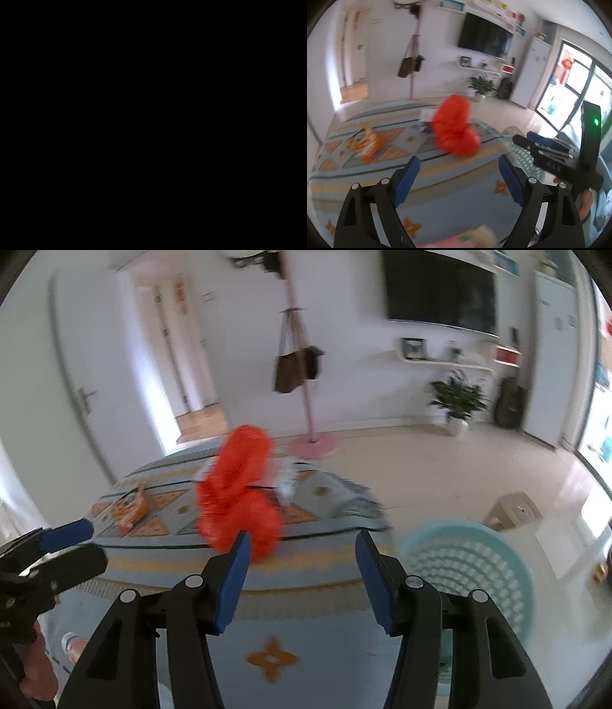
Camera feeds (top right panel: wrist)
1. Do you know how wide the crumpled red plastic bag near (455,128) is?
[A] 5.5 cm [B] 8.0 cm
[B] 8.0 cm
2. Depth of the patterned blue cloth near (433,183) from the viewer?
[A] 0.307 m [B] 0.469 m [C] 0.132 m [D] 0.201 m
[D] 0.201 m
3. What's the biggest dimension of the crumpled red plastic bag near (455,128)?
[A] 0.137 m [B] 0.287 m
[A] 0.137 m
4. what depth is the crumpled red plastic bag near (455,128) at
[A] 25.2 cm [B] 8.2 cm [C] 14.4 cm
[A] 25.2 cm
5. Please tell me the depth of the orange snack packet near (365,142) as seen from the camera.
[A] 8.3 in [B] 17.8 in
[A] 8.3 in
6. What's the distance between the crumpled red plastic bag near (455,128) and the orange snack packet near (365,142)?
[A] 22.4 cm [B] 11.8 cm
[A] 22.4 cm
